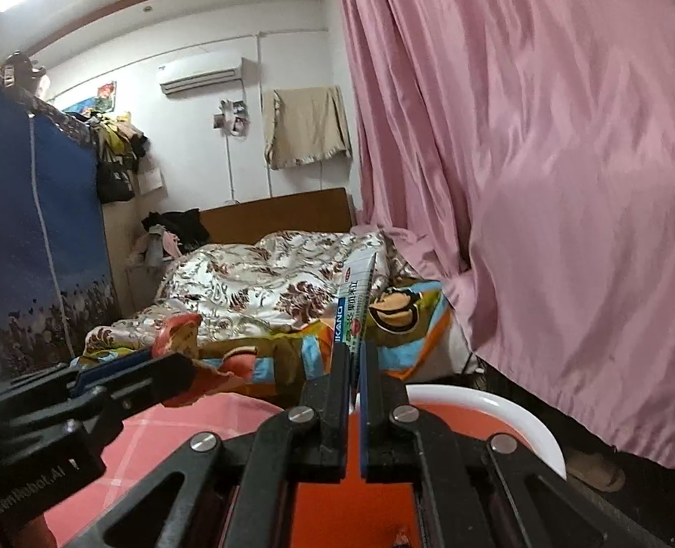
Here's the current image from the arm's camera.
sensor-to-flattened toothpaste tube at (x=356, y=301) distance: 0.135 meters
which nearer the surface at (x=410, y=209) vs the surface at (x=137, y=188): the surface at (x=410, y=209)
